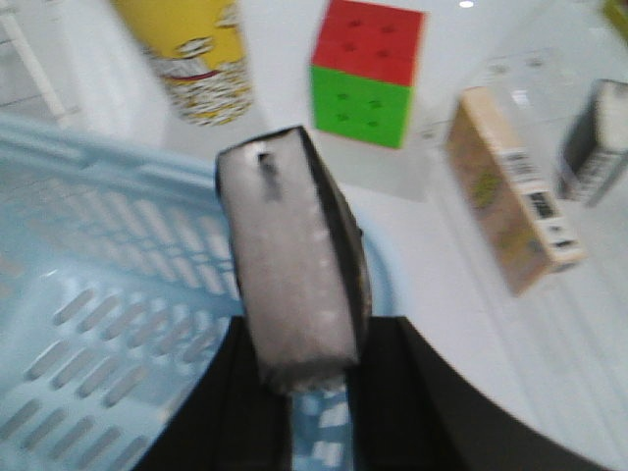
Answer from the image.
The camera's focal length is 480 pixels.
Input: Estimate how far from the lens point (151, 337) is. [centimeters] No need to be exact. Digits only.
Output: 39
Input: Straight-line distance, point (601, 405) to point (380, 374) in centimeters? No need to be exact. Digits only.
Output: 36
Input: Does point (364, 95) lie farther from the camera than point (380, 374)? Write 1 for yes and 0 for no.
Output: 1
